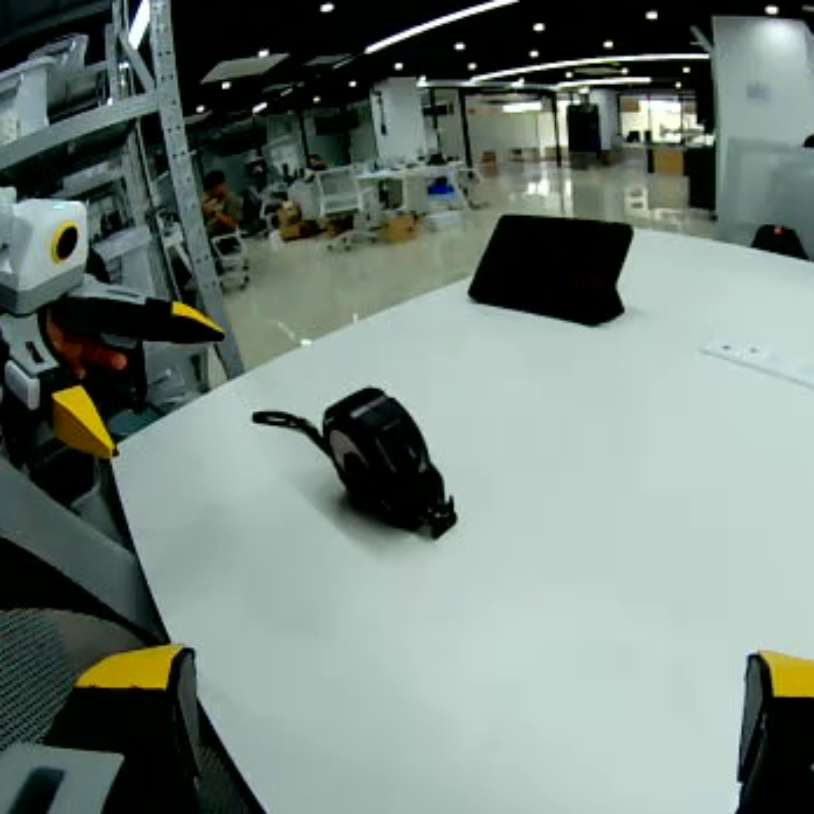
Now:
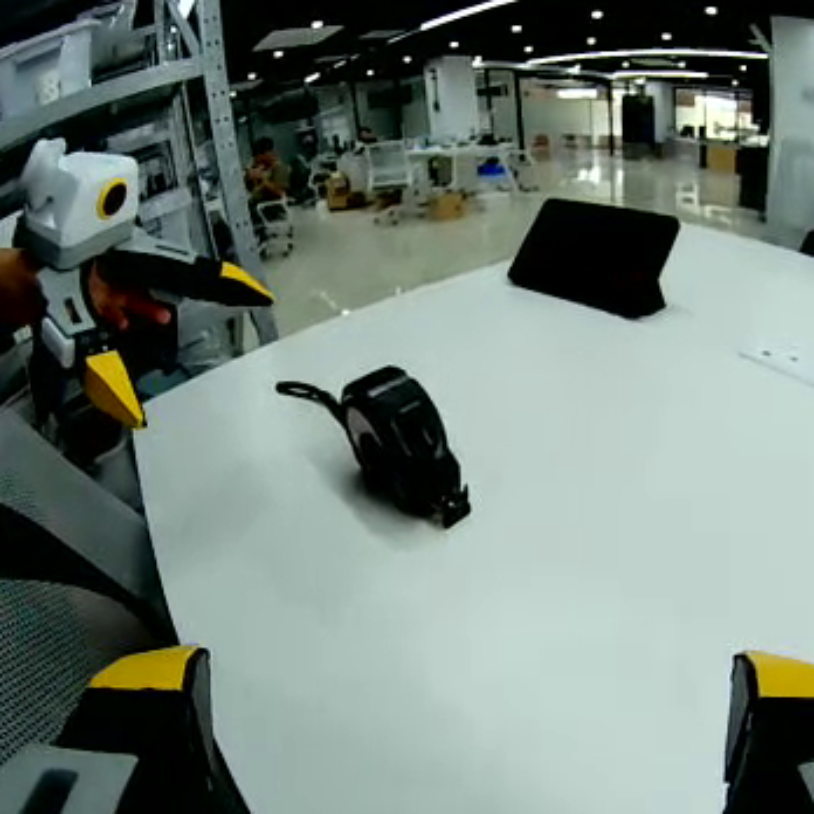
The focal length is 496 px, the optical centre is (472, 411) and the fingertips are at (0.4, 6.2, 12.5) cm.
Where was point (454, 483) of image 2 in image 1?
[439, 495]
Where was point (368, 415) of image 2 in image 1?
[351, 435]
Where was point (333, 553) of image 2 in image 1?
[324, 572]
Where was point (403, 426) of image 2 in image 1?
[387, 443]
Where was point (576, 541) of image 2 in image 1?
[562, 541]
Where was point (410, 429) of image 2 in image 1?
[394, 445]
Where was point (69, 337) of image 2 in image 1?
[33, 377]
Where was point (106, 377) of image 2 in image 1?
[75, 411]
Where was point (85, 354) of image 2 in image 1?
[51, 391]
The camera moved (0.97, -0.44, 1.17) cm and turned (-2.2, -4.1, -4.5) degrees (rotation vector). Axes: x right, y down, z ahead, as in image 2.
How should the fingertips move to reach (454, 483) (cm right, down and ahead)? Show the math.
Match in image 1: (439, 495)
Lens distortion: small
With the camera's turn undone = (439, 495) rotated by (2.2, 4.1, 4.5) degrees = (469, 474)
Parallax in x = 469 - 454 = 15 px
Pixels from centre = 469 - 472 = -3 px
Depth = (focal length · move right - pixels from centre · move ahead) / parallax = (496 · 0.97 - (-3) · 1.17) / 15 = (481.12 - (-3.51)) / 15 = 484.63 / 15 = 32.3 cm
Right of the camera = (x - centre x) · depth / focal length = (454 - 472) · 32.3 / 496 = -1.2 cm
Down from the camera = (y - centre y) · depth / focal length = (483 - 411) · 32.3 / 496 = 4.7 cm
From the fingertips = (right, down, depth) - fingertips = (-1.2, 4.7, 32.3) - (0.4, 6.2, 12.5) = (-1.6, -1.5, 19.8) cm
Between the fingers? no
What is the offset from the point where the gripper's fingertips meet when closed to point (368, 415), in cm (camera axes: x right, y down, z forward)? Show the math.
Match in image 1: (351, 435)
Lens distortion: small
With the camera's turn undone = (351, 435) rotated by (2.2, 4.1, 4.5) degrees = (387, 408)
Parallax in x = 387 - 368 = 19 px
Pixels from centre = 387 - 472 = -85 px
Depth = (focal length · move right - pixels from centre · move ahead) / parallax = (496 · 0.97 - (-85) · 1.17) / 19 = (481.12 - (-99.45)) / 19 = 580.57 / 19 = 30.6 cm
Right of the camera = (x - centre x) · depth / focal length = (368 - 472) · 30.6 / 496 = -6.4 cm
Down from the camera = (y - centre y) · depth / focal length = (415 - 411) · 30.6 / 496 = 0.2 cm
From the fingertips = (right, down, depth) - fingertips = (-6.4, 0.2, 30.6) - (0.4, 6.2, 12.5) = (-6.8, -6.0, 18.1) cm
Between the fingers? no
